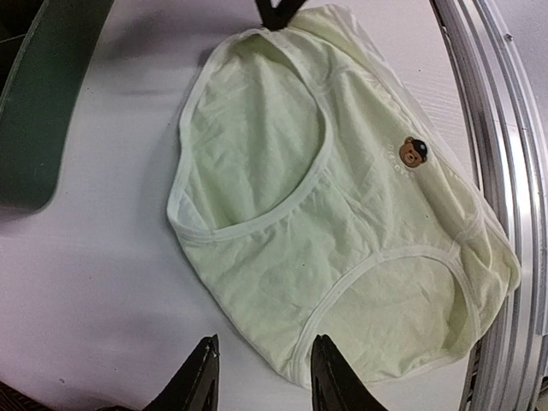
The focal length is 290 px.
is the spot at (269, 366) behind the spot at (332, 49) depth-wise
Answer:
no
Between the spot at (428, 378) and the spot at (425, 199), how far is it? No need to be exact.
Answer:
6 inches
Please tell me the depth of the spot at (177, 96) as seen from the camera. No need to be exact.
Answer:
8 inches
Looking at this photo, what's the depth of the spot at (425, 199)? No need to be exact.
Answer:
8 inches
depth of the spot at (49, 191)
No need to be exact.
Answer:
7 inches
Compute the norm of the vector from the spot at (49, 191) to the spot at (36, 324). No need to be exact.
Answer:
4 inches
